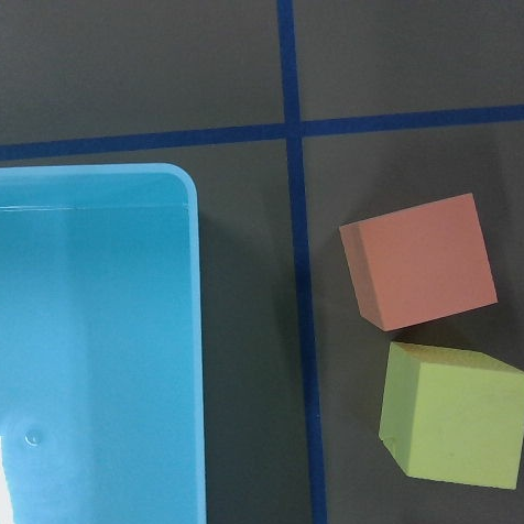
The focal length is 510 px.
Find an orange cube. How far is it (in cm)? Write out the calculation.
Pixel: (416, 259)
Opposite edges: (405, 209), (432, 318)
Span in pixels = sqrt((432 - 405)^2 + (318 - 209)^2) = 112 px
Real span ≈ 6.0 cm
Distance = focal length * real span / span in pixels = 510 * 6.0 / 112 = 27.3 cm
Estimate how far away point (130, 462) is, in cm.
33.9
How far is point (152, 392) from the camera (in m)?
0.34
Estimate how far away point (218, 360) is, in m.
0.34
